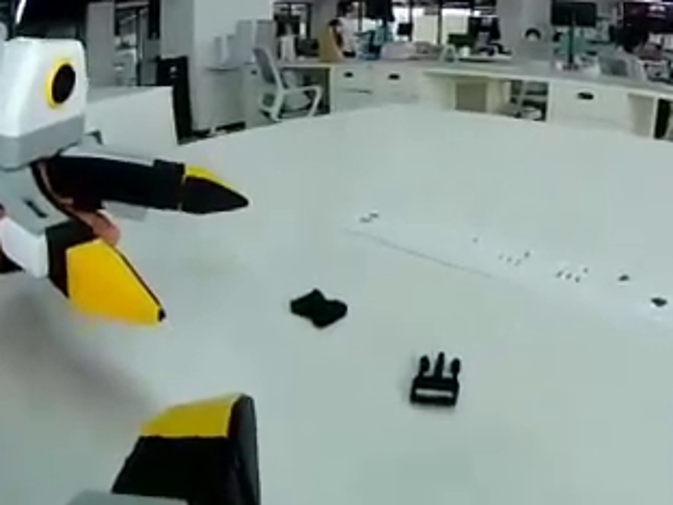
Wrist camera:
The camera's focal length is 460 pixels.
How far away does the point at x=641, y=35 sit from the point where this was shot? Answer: approx. 331.4 centimeters
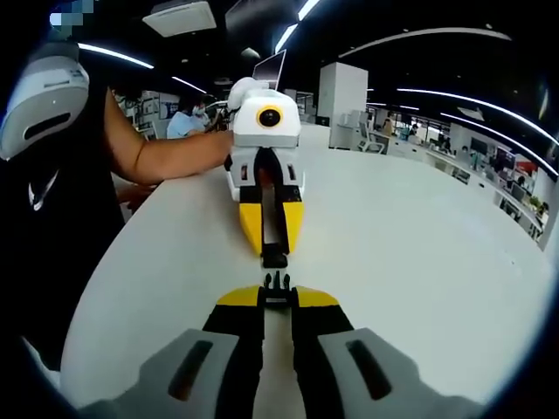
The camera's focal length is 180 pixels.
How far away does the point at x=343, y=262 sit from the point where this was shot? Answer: approx. 16.8 centimeters
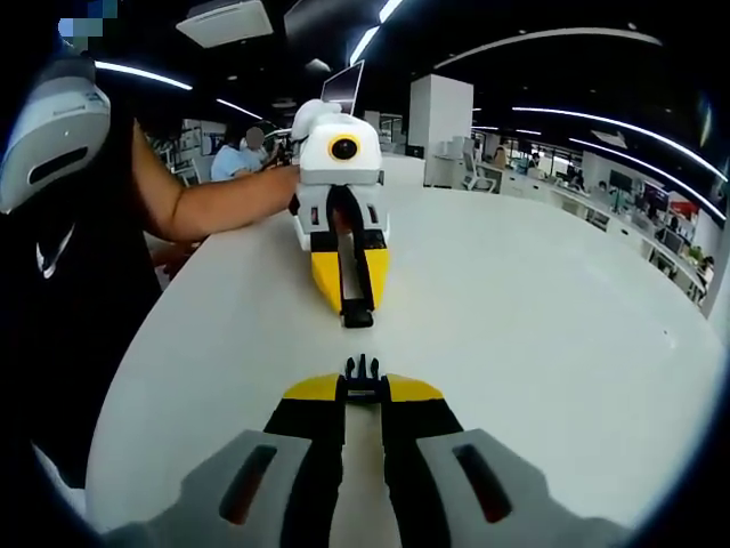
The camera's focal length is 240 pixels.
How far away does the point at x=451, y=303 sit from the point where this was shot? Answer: approx. 20.4 centimeters
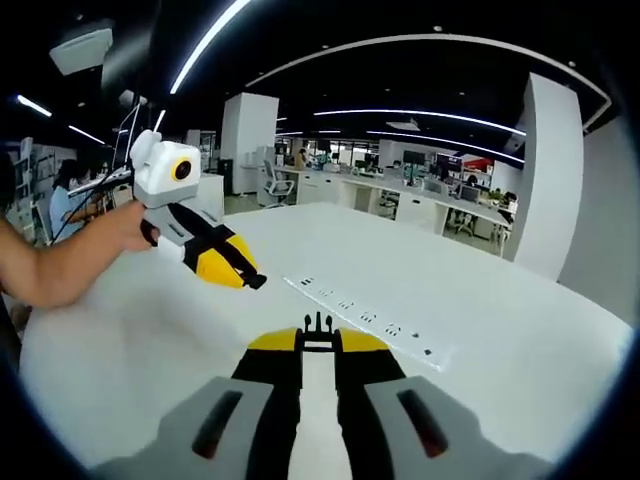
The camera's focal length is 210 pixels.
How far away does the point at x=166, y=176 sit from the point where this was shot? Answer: approx. 17.6 centimeters
